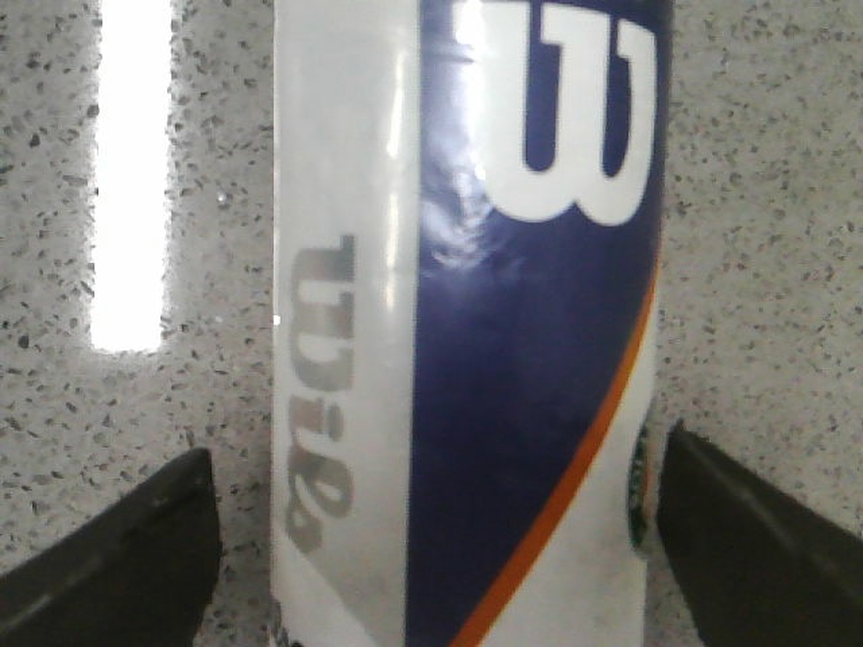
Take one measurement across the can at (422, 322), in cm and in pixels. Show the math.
Actual size: about 6.1 cm
Edge pixels: (273, 322), (656, 324)
Size in pixels = sqrt((656 - 273)^2 + (324 - 322)^2) = 383 px
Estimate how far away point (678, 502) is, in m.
0.11
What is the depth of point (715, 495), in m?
0.10
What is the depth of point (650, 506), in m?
0.11
